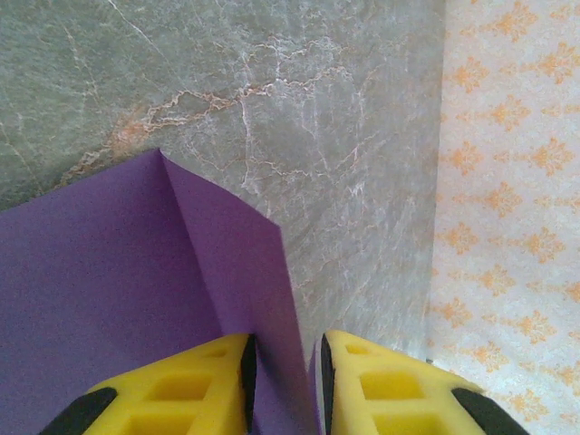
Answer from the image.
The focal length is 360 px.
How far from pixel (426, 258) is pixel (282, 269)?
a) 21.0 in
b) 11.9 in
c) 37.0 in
a
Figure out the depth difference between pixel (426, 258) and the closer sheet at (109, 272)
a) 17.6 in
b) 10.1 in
a
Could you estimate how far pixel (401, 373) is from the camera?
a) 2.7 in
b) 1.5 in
a
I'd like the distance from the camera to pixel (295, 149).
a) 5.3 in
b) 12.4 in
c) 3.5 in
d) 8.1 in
d
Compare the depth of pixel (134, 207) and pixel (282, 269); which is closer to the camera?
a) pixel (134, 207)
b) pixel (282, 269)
b
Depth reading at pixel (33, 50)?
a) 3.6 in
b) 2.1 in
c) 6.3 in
a
